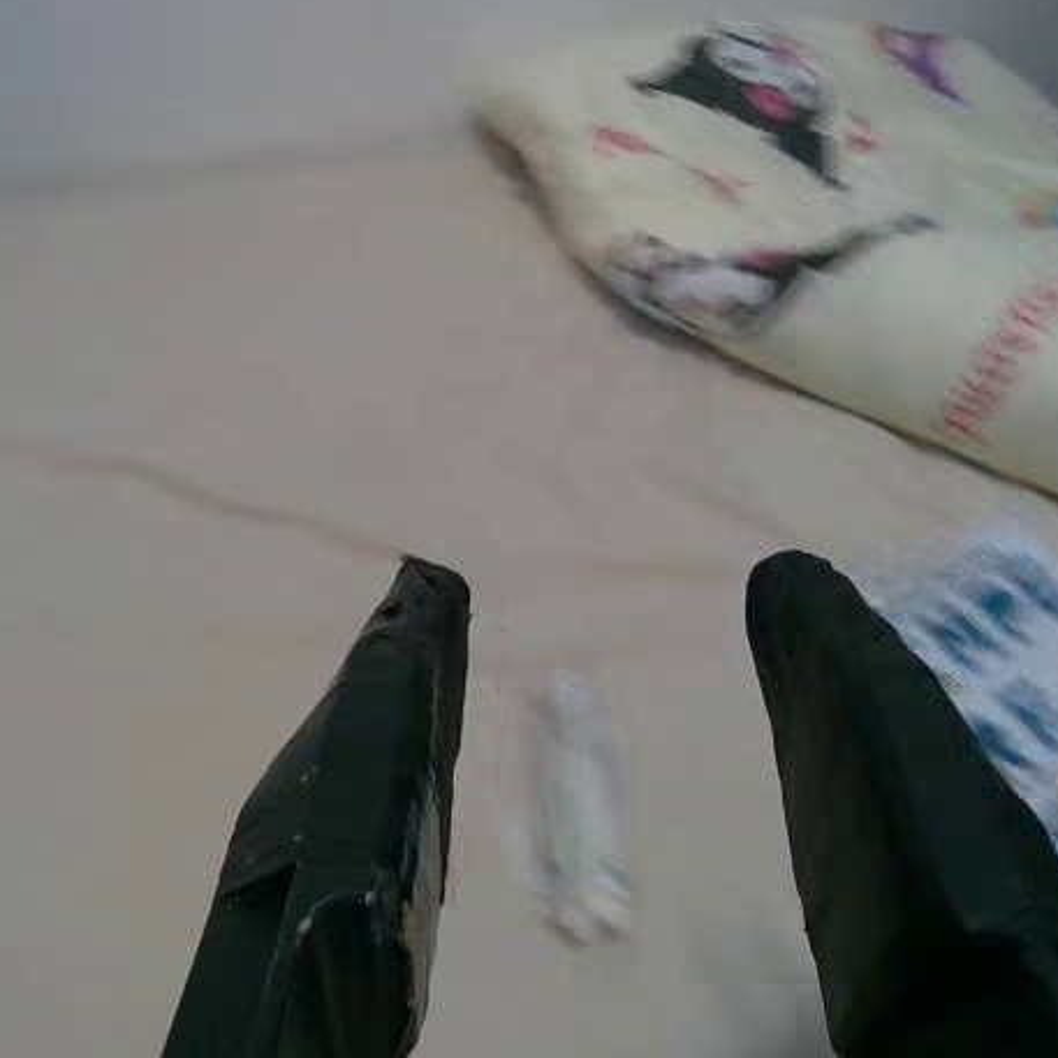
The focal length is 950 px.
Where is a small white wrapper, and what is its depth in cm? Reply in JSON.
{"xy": [575, 811], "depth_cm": 47.1}
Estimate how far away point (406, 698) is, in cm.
7.6
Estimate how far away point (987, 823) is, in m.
0.066
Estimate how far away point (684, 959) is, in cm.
44.1
